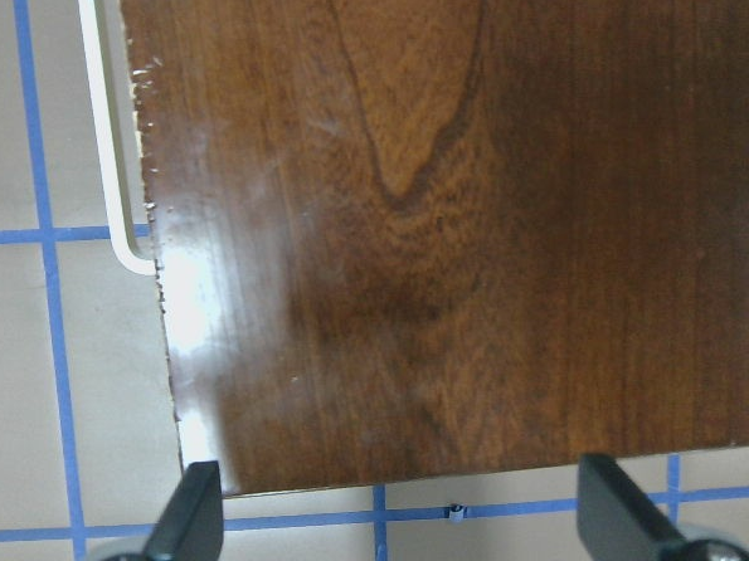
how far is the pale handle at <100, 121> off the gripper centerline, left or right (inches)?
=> 5.2 left
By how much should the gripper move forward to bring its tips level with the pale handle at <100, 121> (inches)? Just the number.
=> 5.1
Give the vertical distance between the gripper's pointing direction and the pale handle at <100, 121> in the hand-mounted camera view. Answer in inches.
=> 4.3 up
